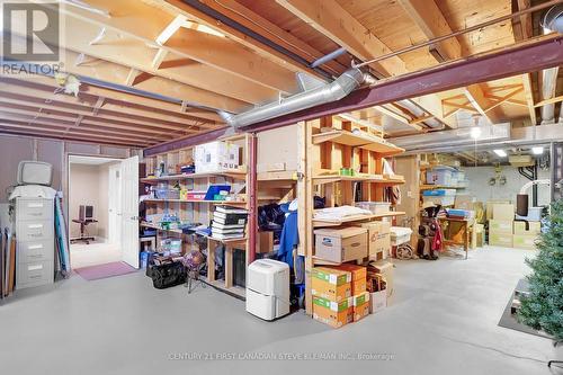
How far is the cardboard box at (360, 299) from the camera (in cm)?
318.8
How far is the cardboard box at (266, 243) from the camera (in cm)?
395.1
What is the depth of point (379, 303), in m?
3.412
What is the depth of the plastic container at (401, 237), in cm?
426.6
